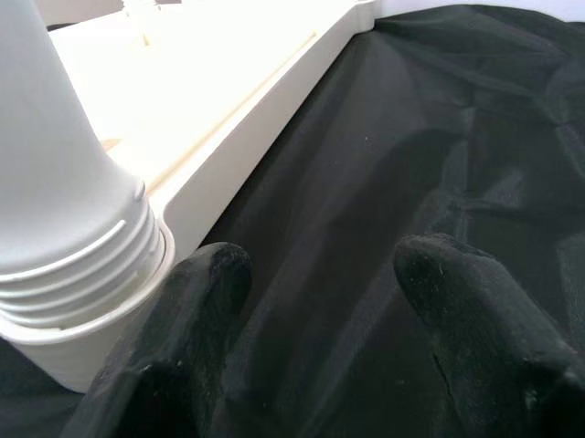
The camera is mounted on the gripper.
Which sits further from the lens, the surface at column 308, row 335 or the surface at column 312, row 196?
Comparing the surface at column 308, row 335 and the surface at column 312, row 196, the more distant object is the surface at column 312, row 196.
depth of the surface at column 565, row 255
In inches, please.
The depth of the surface at column 565, row 255 is 6 inches.
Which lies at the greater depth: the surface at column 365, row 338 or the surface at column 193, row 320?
Comparing the surface at column 365, row 338 with the surface at column 193, row 320, the object at greater depth is the surface at column 365, row 338.
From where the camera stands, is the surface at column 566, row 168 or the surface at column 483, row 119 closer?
Between the surface at column 566, row 168 and the surface at column 483, row 119, the one closer to the camera is the surface at column 566, row 168.
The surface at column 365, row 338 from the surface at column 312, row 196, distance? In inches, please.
Straight-line distance, the surface at column 365, row 338 to the surface at column 312, row 196: 3 inches.
